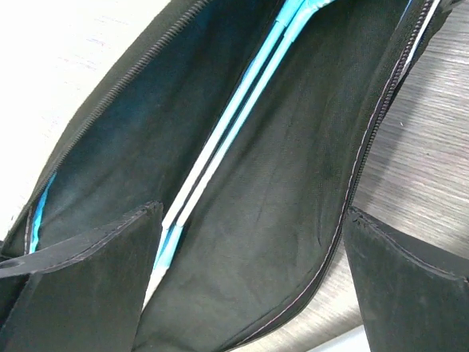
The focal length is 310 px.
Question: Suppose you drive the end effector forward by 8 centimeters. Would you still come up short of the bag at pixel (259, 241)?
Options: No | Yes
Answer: No

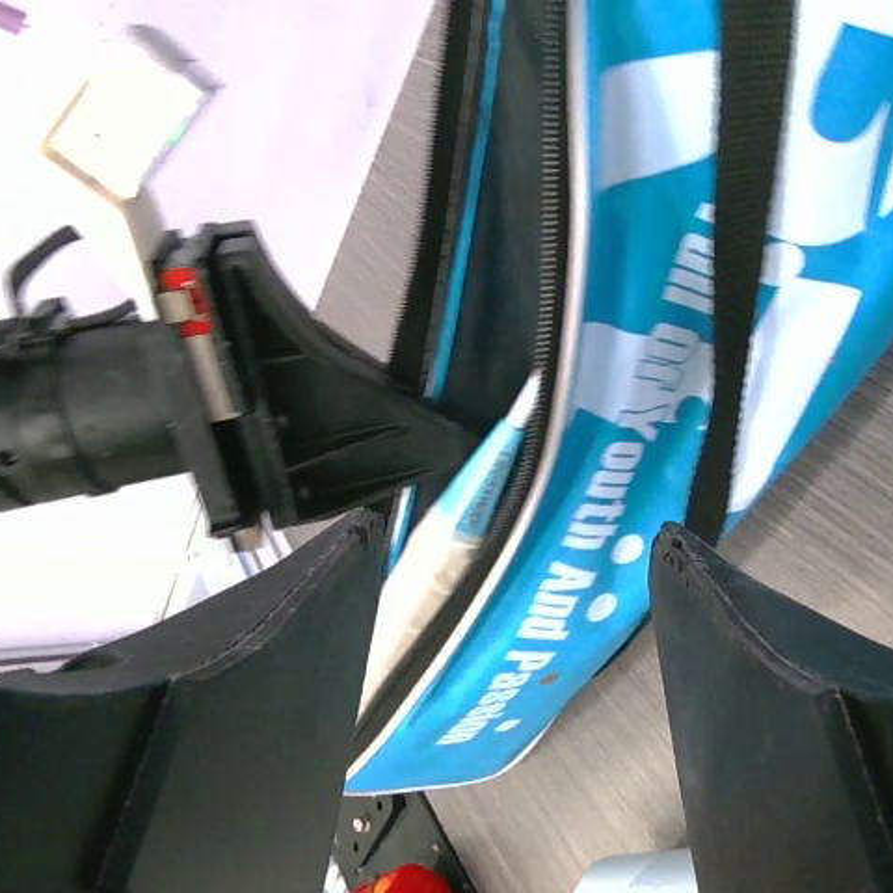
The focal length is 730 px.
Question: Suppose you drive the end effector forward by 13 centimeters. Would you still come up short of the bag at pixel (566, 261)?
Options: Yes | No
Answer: No

